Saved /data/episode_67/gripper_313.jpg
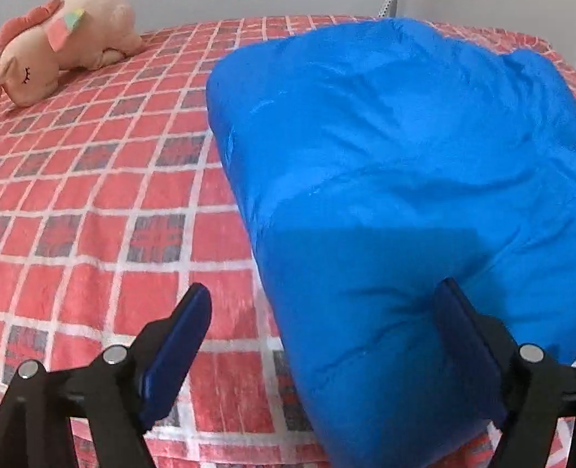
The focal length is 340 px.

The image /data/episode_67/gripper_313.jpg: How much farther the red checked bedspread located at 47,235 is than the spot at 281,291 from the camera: 0.092 m.
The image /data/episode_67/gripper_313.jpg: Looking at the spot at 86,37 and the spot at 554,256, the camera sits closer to the spot at 554,256.
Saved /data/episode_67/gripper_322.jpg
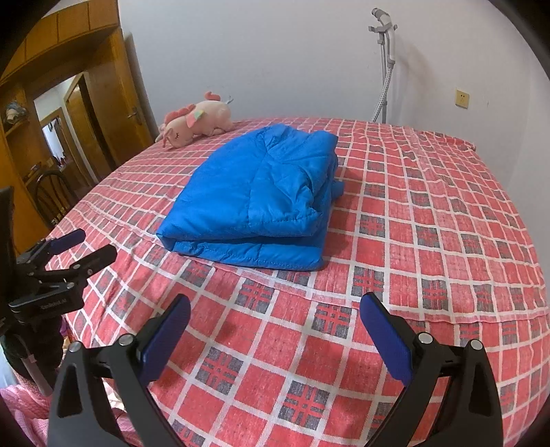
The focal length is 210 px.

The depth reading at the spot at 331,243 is 0.282 m.
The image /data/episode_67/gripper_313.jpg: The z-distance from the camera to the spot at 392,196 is 0.126 m.
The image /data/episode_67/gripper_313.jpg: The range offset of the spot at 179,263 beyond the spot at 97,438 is 0.154 m.
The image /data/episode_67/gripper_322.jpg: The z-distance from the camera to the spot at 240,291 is 0.248 m.
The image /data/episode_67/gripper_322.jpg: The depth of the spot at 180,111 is 0.649 m.
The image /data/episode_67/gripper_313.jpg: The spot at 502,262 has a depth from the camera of 0.110 m.
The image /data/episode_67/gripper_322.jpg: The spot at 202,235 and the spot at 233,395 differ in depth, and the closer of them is the spot at 233,395.
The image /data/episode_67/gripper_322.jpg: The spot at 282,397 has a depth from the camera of 0.155 m.
